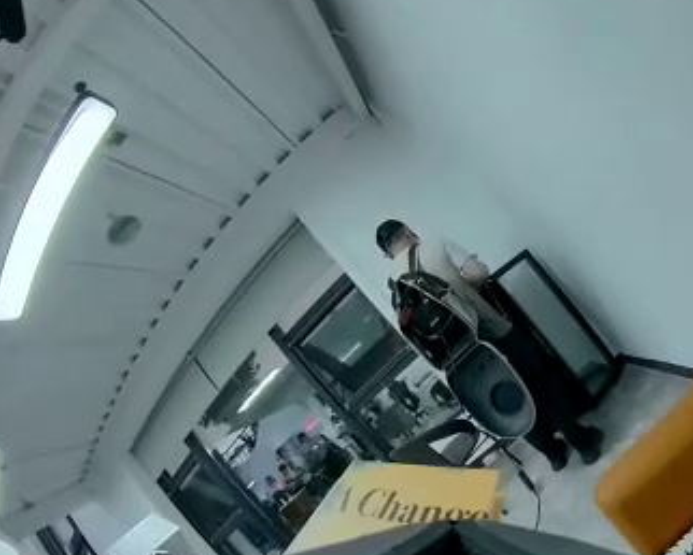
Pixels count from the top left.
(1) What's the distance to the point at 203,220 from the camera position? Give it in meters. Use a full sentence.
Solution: The estimated depth of the point at 203,220 from the camera is 2.691 m.
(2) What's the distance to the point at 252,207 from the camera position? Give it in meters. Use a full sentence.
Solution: The estimated depth of the point at 252,207 from the camera is 2.826 m.
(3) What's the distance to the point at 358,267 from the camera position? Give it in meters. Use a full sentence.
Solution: The estimated depth of the point at 358,267 from the camera is 2.467 m.
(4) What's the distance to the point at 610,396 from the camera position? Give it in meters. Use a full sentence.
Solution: The estimated depth of the point at 610,396 from the camera is 1.341 m.
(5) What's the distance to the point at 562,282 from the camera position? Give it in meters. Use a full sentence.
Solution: The estimated depth of the point at 562,282 from the camera is 1.555 m.
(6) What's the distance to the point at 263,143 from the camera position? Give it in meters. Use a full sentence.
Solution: The estimated depth of the point at 263,143 from the camera is 2.496 m.
